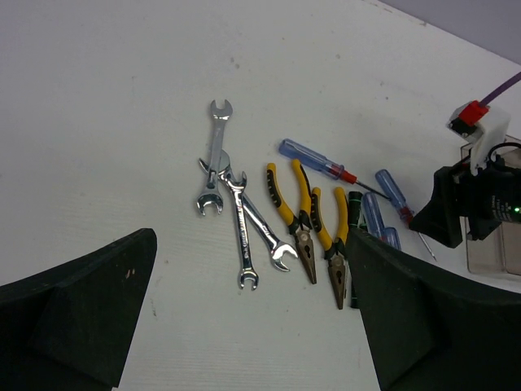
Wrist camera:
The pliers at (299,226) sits 40.6 centimeters from the camera.
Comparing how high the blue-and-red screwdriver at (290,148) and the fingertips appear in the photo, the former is higher.
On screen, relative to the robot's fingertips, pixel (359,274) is lower.
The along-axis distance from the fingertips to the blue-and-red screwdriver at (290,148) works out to 24.1 centimeters.
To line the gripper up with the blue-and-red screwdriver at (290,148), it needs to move 4.3 centimeters to the right.
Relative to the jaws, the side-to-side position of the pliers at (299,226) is 5.3 centimeters to the right.
